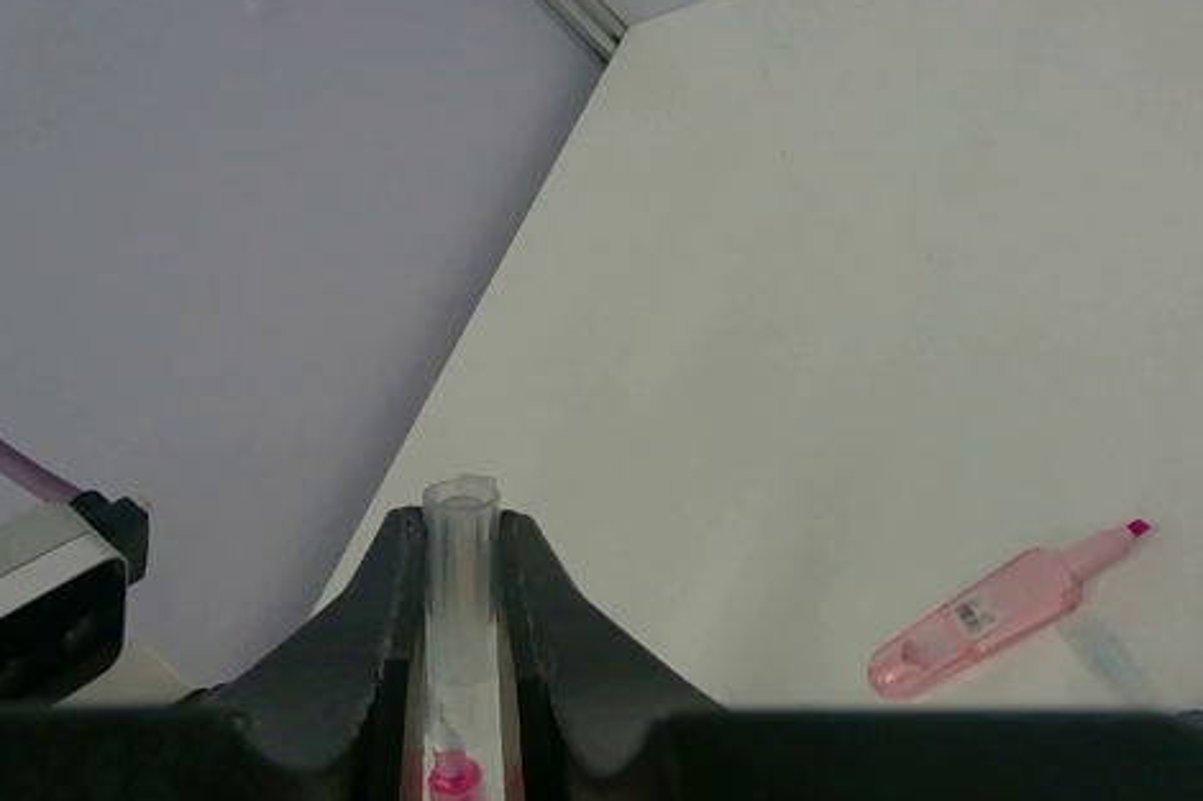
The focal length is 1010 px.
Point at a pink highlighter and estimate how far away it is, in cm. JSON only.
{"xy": [1025, 594], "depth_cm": 37.5}
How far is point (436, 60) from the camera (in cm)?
83.1
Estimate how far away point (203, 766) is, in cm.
3.6
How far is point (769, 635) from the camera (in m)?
0.46
